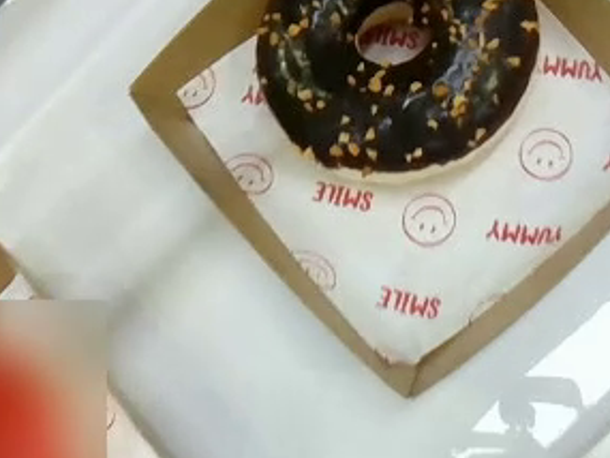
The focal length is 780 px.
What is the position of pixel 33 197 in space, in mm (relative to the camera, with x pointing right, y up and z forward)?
(-104, 13, 286)

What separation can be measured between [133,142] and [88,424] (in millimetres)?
102

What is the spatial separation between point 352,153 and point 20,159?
0.456ft

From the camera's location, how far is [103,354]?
10.45 inches

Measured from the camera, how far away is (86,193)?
0.280m

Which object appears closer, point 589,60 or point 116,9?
point 589,60

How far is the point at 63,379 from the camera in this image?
0.842ft

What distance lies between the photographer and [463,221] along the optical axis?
24.3 centimetres

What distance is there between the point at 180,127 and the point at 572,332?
0.476 feet

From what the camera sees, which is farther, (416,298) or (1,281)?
(1,281)

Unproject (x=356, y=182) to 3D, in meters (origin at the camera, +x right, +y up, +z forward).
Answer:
(0.016, 0.015, 0.247)

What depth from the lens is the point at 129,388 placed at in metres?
0.262

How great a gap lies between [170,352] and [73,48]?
12.5 cm

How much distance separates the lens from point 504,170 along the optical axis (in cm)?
24.1

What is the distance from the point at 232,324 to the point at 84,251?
2.50 inches

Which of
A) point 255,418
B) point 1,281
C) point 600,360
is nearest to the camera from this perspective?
point 600,360

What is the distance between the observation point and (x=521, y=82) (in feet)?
0.738

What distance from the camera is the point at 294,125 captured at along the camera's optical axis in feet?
0.786

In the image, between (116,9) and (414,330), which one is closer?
(414,330)

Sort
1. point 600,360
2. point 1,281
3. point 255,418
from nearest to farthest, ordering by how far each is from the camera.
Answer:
1. point 600,360
2. point 255,418
3. point 1,281

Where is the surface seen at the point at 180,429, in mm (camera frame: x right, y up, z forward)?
(-42, -67, 255)

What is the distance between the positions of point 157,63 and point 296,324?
0.332 feet

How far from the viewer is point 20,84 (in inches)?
11.70
